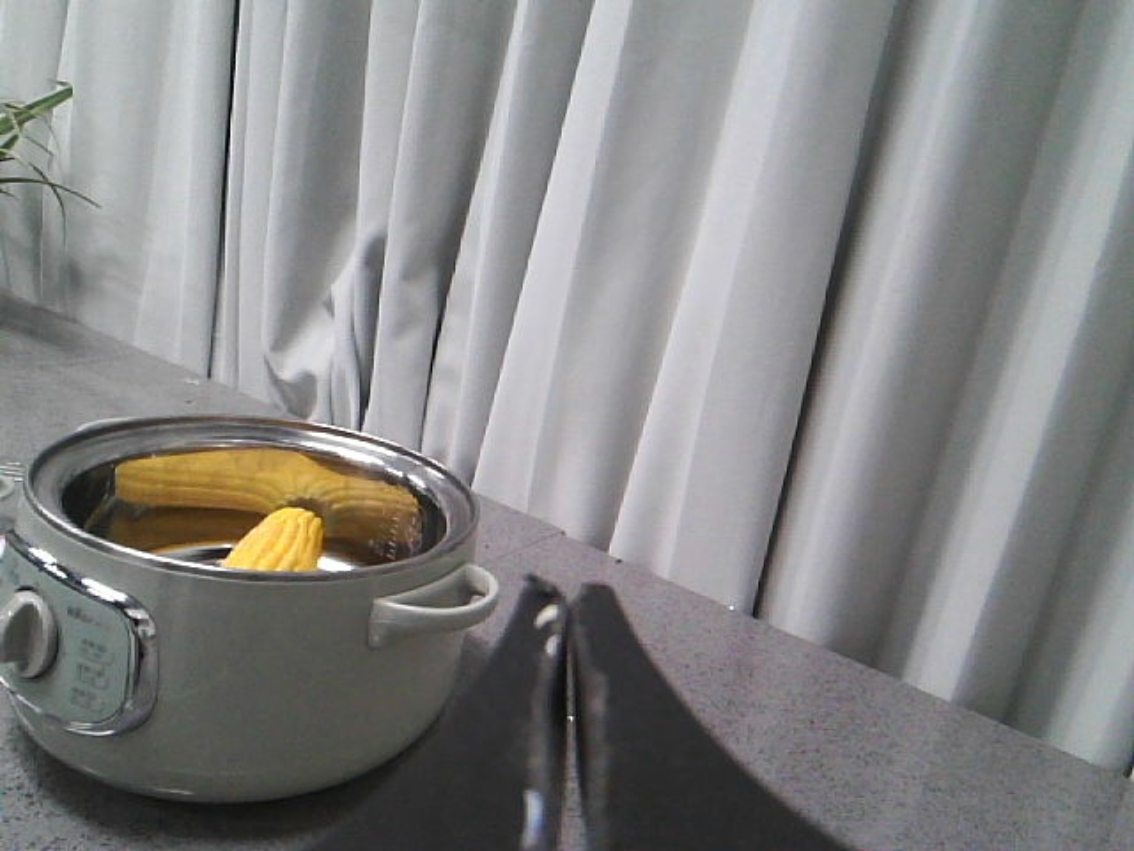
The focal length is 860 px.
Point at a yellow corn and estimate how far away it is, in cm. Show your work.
Location: (279, 541)
Opposite edges: (240, 538), (323, 538)
Size in pixels = 323 - 240 = 83 px
True size ≈ 4.9 cm
Depth = focal length × true size / size in pixels = 860 × 4.9 / 83 = 50.8 cm
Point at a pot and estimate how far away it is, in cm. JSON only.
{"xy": [268, 692], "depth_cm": 39.4}
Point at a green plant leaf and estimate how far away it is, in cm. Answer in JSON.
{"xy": [39, 107], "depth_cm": 123.2}
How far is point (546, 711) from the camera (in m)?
0.08
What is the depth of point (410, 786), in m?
0.07
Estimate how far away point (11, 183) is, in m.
1.36
